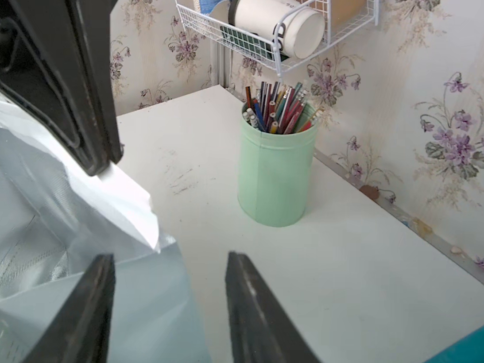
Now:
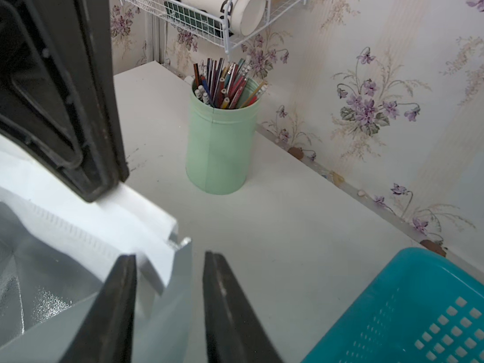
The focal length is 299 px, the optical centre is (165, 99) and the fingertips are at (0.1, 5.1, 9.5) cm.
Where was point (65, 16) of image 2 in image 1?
[57, 23]
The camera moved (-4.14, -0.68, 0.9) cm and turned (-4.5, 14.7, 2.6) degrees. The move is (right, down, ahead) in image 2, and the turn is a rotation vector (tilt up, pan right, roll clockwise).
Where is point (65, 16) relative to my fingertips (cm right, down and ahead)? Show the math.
In image 1: (57, 23)
Lens distortion: small
Corrected for the turn = (57, 23) rotated by (4.5, -14.7, -2.6) degrees = (-50, -8)
Disparity in x = -50 - 65 = -115 px
Pixels from centre = -50 - 165 = -215 px
Depth = (focal length * move right - pixels from centre * move ahead) / disparity = (299 * (-4.14) - (-215) * 0.9) / (-115) = (-1237.86 - (-193.5)) / (-115) = -1044.36 / (-115) = 9.1 cm
Right of the camera = (x - centre x) * depth / focal length = (65 - 165) * 9.1 / 299 = -3.0 cm
Down from the camera = (y - centre y) * depth / focal length = (16 - 99) * 9.1 / 299 = -2.5 cm
From the fingertips = (right, down, depth) - fingertips = (-3.0, -2.5, 9.1) - (0.1, 5.1, 9.5) = (-3.1, -7.6, -0.4) cm
Between the fingers? no
